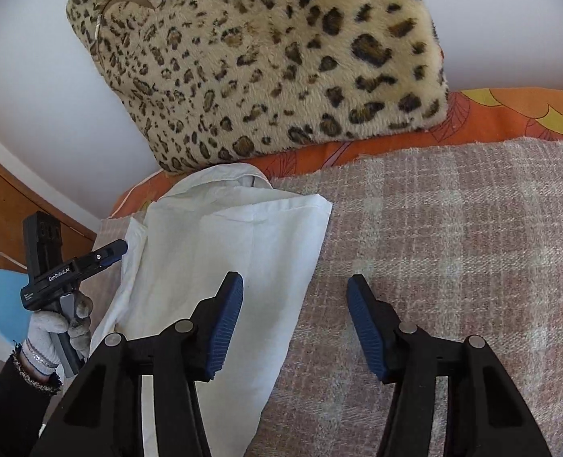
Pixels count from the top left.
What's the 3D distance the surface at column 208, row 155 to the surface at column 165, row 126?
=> around 8.0 cm
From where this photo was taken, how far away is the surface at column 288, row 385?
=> around 11.5 cm
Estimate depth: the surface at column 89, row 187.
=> around 86.3 cm
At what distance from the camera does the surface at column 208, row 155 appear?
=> around 25.2 cm
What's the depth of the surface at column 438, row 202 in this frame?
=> around 11.4 cm
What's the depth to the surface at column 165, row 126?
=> around 26.3 cm
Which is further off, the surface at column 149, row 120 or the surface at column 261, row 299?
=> the surface at column 149, row 120
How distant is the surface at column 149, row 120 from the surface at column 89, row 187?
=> around 91.9 cm
